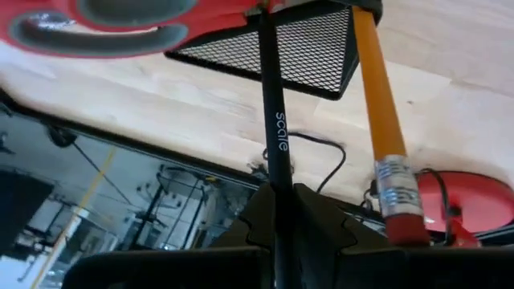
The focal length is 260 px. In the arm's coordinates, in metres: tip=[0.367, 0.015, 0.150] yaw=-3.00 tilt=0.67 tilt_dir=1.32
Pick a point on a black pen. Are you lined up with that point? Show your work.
Black pen: at (273, 104)
Where the gripper would land if lowered vertically: (333, 7)
Offset right in the picture ≈ -0.013 m
Offset up in the picture ≈ 0.020 m (measured in the arm's xy plane; from this camera angle, the point appears below the landing spot)
Picture right, in the arm's axes = (cos(yaw), sin(yaw)) = (cos(-3.00), sin(-3.00)) = (-0.990, -0.141)
Picture up, in the arm's axes = (-sin(yaw), cos(yaw)) = (0.141, -0.990)
Move = offset right × picture right + offset up × picture up = -0.013 × (-0.990, -0.141) + 0.020 × (0.141, -0.990) = (0.016, -0.018) m
Target = tip + move = (0.367, 0.015) + (0.016, -0.018) = (0.383, -0.003) m
Distance to move = √(0.016² + (-0.018)²) = 0.024 m
Lined up (within 0.02 m)? 0.024 ≥ 0.02, so no
